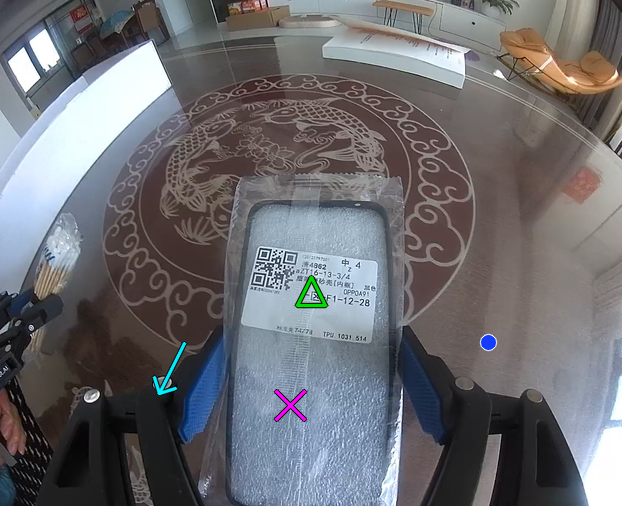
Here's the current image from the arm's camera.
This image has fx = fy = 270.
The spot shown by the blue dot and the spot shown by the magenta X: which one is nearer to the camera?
the spot shown by the magenta X
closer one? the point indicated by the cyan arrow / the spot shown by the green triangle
the point indicated by the cyan arrow
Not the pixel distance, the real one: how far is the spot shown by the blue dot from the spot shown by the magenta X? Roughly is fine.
5 in
